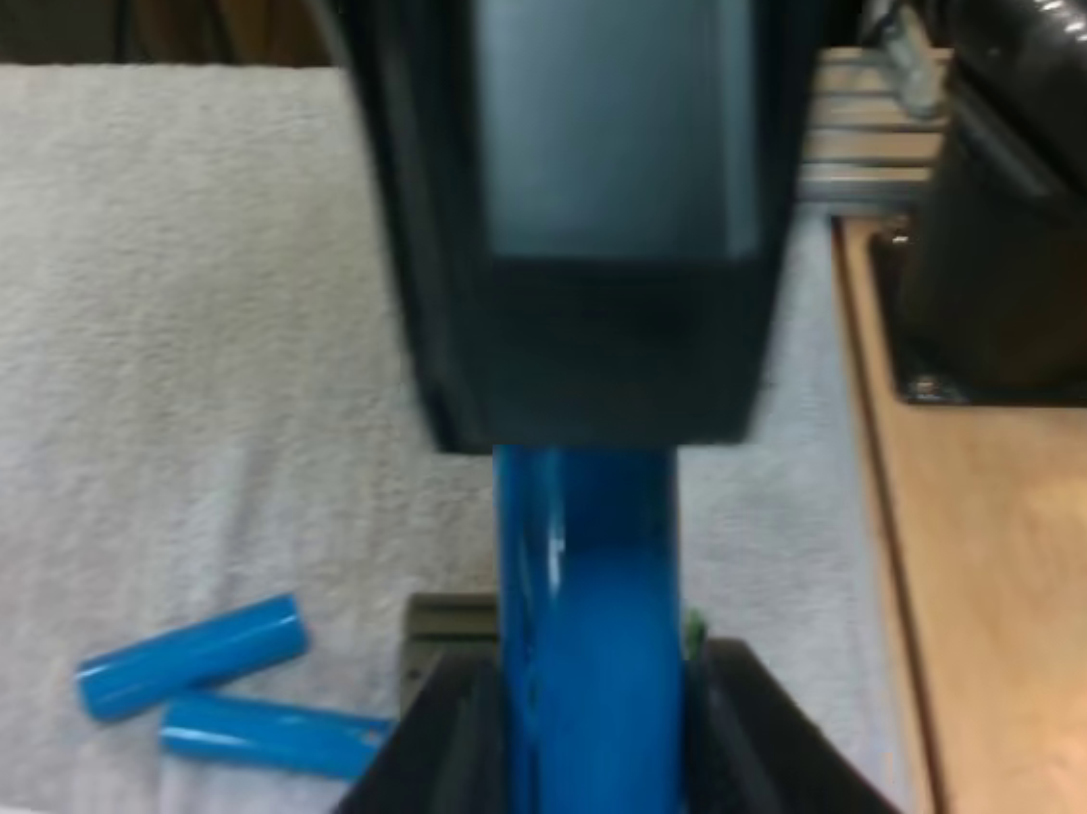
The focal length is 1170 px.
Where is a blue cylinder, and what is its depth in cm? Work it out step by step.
Location: (587, 620)
Opposite edges: (500, 632), (681, 627)
Size in the image = √((681 − 500)² + (632 − 627)²) = 181 px
True size ≈ 1.5 cm
Depth = focal length × true size ÷ size in the image = 1170 × 1.5 ÷ 181 = 9.7 cm
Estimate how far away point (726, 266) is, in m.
0.078
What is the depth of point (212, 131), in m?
0.497
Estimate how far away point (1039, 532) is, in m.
0.378
